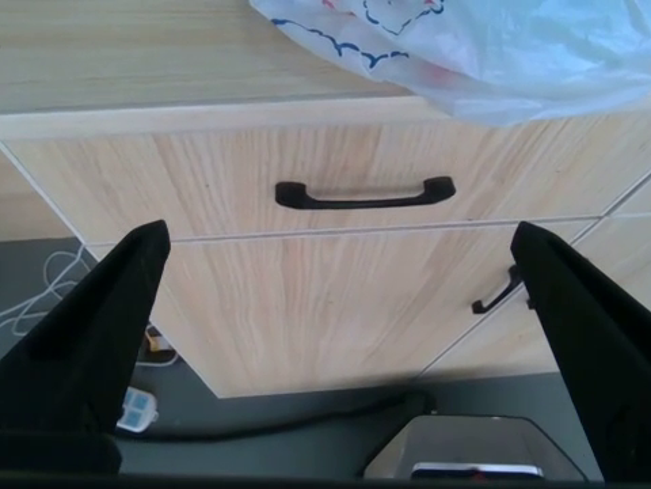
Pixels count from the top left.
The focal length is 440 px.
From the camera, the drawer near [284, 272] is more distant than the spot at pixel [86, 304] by 344 mm.
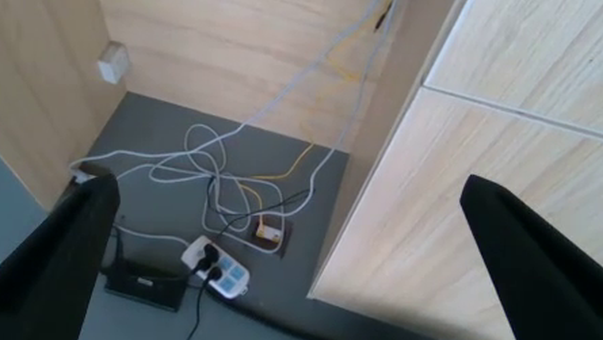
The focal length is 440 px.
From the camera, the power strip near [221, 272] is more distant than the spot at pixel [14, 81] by 182 mm.
